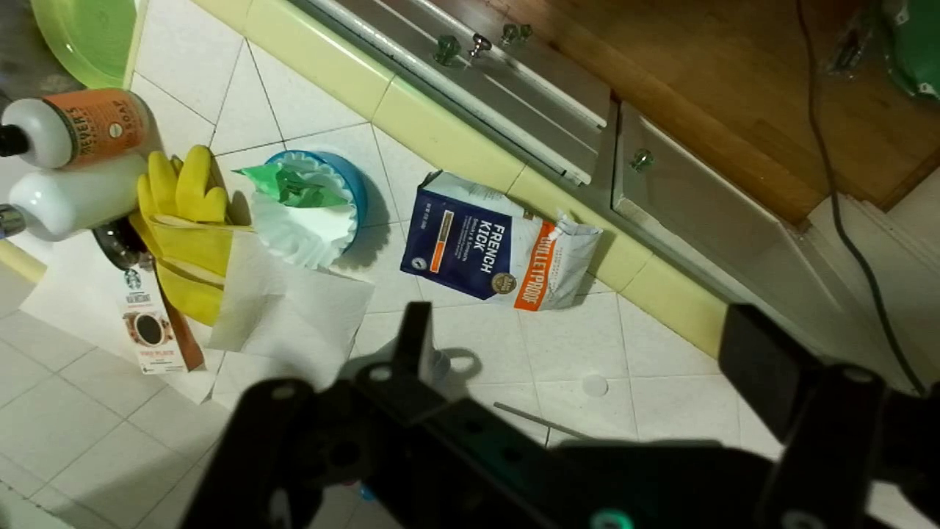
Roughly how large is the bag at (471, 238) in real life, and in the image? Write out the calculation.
Actual size: about 17.2 cm
Edge pixels: (412, 217), (582, 278)
Size in the image = sqrt((582 - 412)^2 + (278 - 217)^2) = 181 px
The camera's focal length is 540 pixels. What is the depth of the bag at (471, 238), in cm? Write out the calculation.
Depth = focal length * actual size / size in the image = 540 * 17.2 / 181 = 51.3 cm
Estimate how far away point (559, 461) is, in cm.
8.1
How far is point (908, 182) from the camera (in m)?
1.263
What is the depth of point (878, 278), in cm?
102.8
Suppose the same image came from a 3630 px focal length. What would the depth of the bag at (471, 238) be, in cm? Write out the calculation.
Depth = focal length * actual size / size in the image = 3630 * 17.2 / 181 = 345.0 cm
